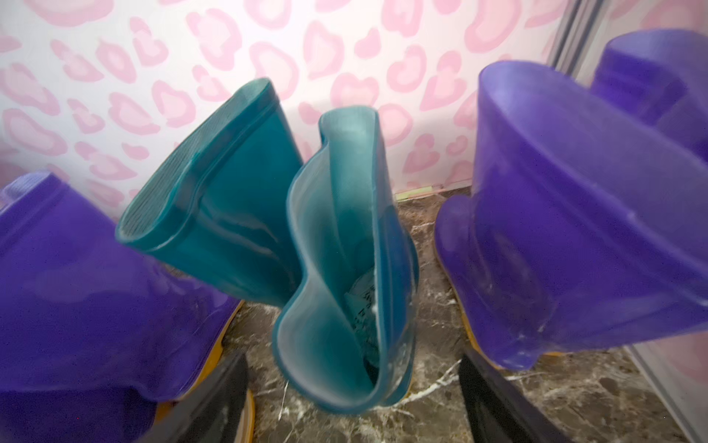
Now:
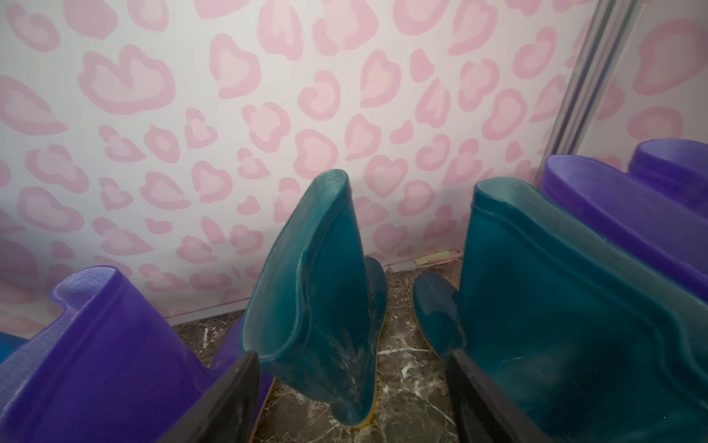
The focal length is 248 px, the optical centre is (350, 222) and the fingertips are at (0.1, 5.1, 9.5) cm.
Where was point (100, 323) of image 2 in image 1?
[35, 219]
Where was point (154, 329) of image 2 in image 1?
[105, 237]
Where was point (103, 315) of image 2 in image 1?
[36, 213]
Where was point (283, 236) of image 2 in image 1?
[189, 143]
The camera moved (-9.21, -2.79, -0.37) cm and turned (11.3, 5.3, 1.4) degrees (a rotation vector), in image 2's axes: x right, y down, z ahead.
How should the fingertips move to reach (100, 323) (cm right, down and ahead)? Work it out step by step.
In image 1: (35, 219)
Lens distortion: small
Without the rotation = (35, 219) rotated by (-11.3, -5.3, -1.4) degrees = (-41, 281)
Parallax in x = -41 - 100 = -141 px
Pixels from centre = -41 - 350 = -391 px
Depth = (focal length * move right - pixels from centre * move ahead) / parallax = (248 * (-9.21) - (-391) * (-0.37)) / (-141) = (-2284.08 - 144.67) / (-141) = -2428.75 / (-141) = 17.2 cm
Right of the camera ~ -17.4 cm
Down from the camera ~ 6.6 cm
From the fingertips = (right, down, depth) - fingertips = (-17.4, 6.6, 17.2) - (0.1, 5.1, 9.5) = (-17.5, 1.5, 7.7) cm
If I closed now, would that point be between the fingertips? no
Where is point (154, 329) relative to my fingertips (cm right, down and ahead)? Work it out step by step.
In image 1: (105, 237)
Lens distortion: small
Without the rotation = (105, 237) rotated by (-11.3, -5.3, -1.4) degrees = (45, 299)
Parallax in x = 45 - 154 = -109 px
Pixels from centre = 45 - 350 = -305 px
Depth = (focal length * move right - pixels from centre * move ahead) / parallax = (248 * (-9.21) - (-305) * (-0.37)) / (-109) = (-2284.08 - 112.85) / (-109) = -2396.93 / (-109) = 22.0 cm
Right of the camera ~ -17.5 cm
Down from the camera ~ 8.9 cm
From the fingertips = (right, down, depth) - fingertips = (-17.5, 8.9, 22.0) - (0.1, 5.1, 9.5) = (-17.6, 3.8, 12.5) cm
If I closed now, would that point be between the fingertips? no
